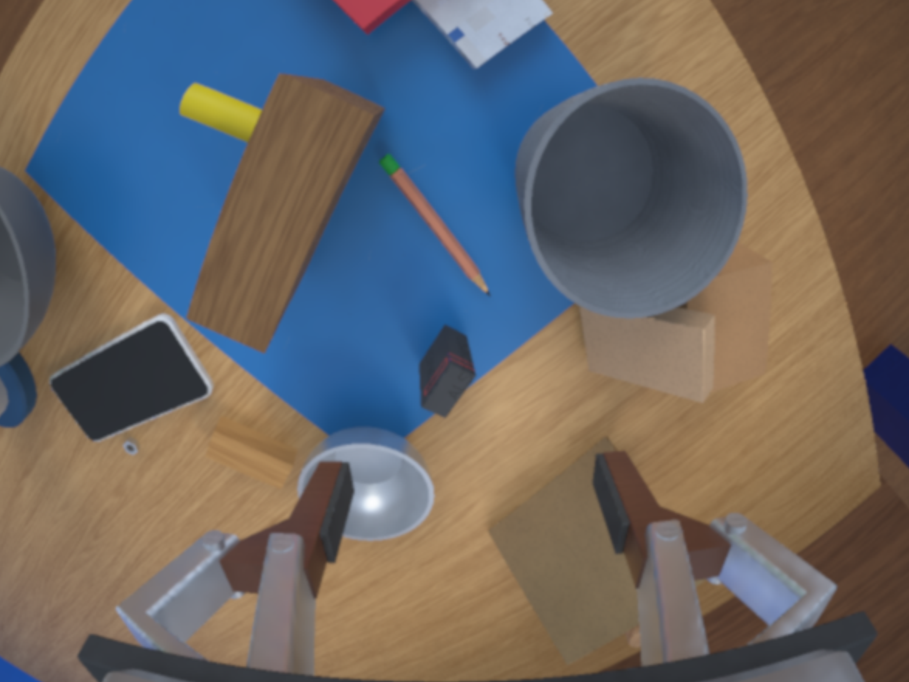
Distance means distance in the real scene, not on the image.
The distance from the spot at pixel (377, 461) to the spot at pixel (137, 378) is 20 centimeters.
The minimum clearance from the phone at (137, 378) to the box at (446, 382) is 16 centimeters.
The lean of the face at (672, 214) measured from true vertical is 10 deg.
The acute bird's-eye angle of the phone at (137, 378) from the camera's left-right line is 20 deg.
